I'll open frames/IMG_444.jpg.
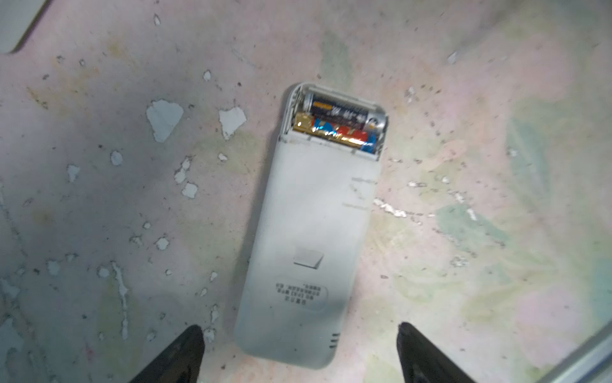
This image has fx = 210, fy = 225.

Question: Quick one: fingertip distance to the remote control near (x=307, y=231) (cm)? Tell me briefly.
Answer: Around 4.2 cm to the remote control near (x=307, y=231).

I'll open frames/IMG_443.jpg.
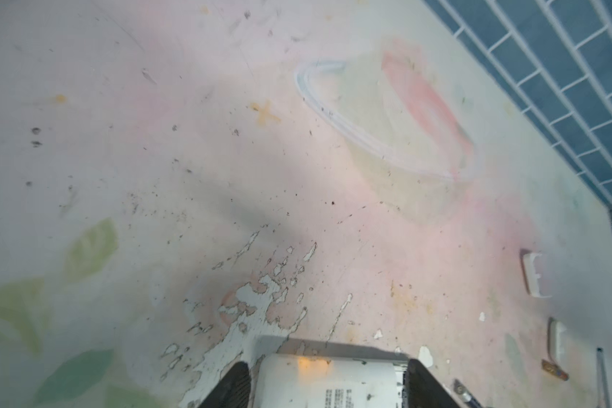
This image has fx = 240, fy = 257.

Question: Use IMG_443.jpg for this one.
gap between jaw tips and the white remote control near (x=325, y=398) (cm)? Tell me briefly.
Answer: Something like 6.8 cm.

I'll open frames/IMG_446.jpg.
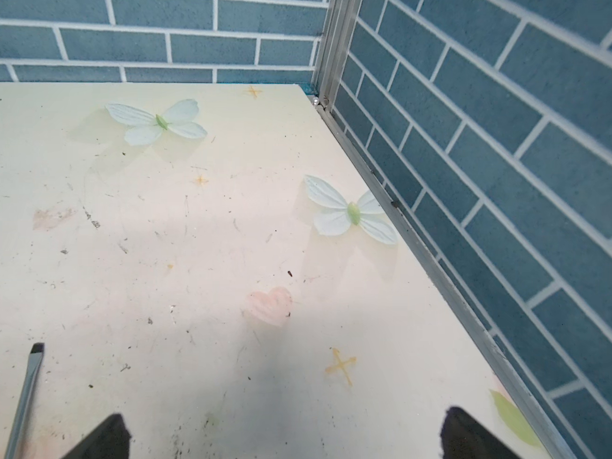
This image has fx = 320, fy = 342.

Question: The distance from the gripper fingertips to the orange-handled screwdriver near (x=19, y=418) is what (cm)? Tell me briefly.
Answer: My estimate: 17.1 cm.

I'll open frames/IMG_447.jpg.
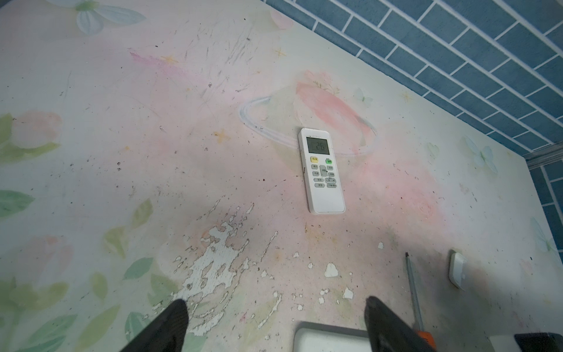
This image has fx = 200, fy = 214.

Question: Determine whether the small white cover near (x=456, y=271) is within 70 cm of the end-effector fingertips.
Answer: yep

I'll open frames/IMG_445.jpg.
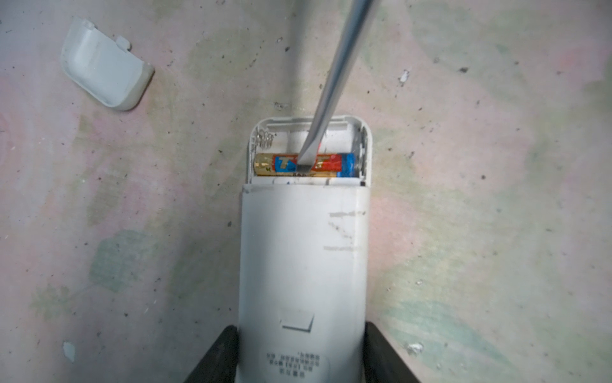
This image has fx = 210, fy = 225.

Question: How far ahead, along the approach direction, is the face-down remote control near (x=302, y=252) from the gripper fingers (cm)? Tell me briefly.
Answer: Close to 0.6 cm.

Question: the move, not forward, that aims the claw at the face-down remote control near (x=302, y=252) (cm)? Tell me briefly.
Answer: Translate 0.3 cm to the right and 3.6 cm up.

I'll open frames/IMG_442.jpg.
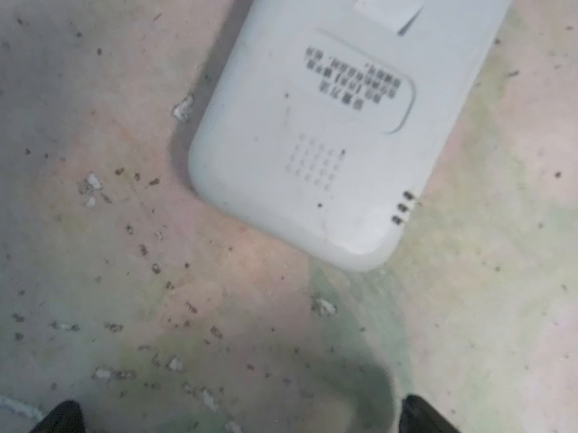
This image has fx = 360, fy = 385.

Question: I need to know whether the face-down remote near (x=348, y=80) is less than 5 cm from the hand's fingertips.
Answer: nope

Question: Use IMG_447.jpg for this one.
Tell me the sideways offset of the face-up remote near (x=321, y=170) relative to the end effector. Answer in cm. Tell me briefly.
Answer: For the face-up remote near (x=321, y=170): 7.5 cm to the right.

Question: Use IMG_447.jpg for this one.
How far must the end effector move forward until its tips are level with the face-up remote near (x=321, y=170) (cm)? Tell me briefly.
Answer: Estimated 21.7 cm.

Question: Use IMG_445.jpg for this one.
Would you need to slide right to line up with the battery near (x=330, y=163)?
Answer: yep

